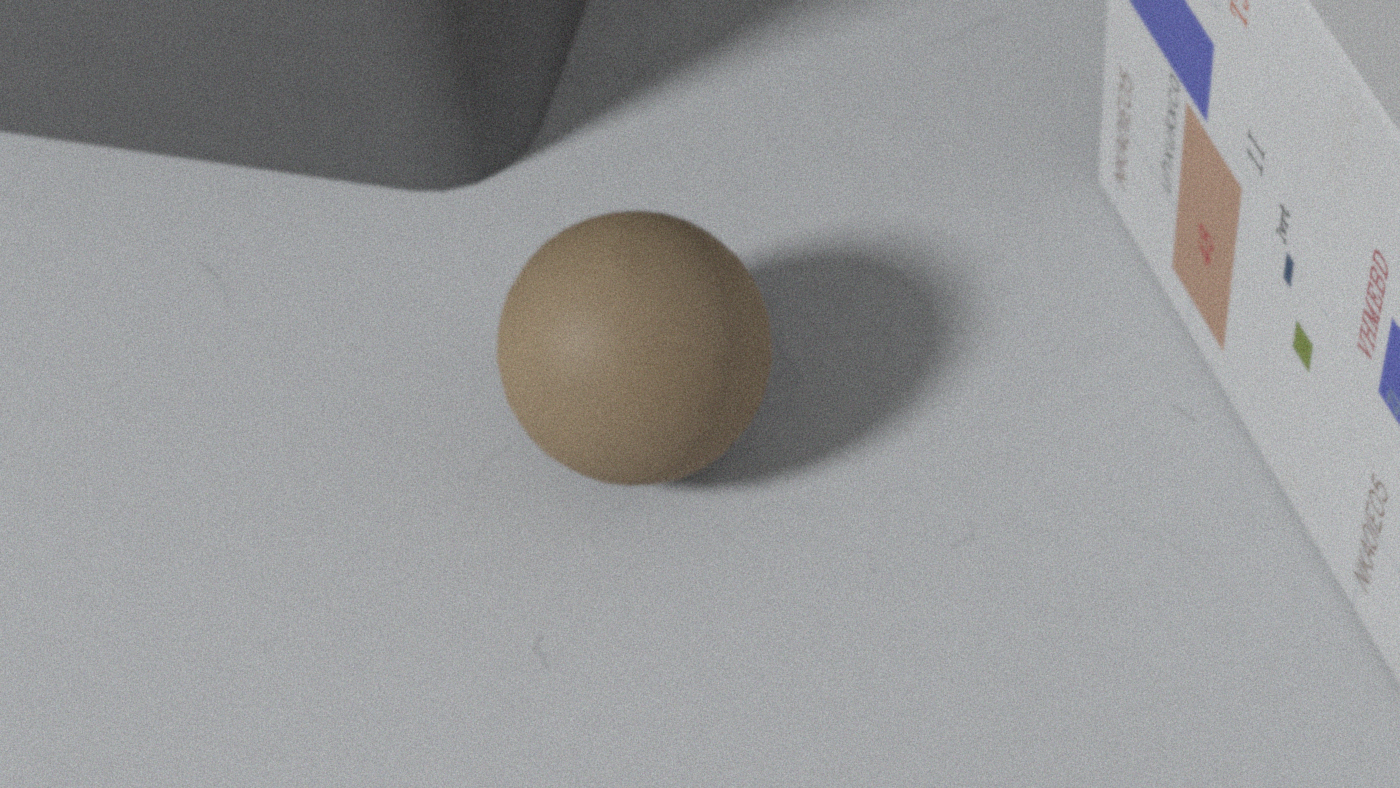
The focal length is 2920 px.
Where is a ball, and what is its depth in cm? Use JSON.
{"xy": [634, 348], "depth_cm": 43.2}
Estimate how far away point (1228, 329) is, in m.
0.454
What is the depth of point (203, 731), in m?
0.444
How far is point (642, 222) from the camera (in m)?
0.444
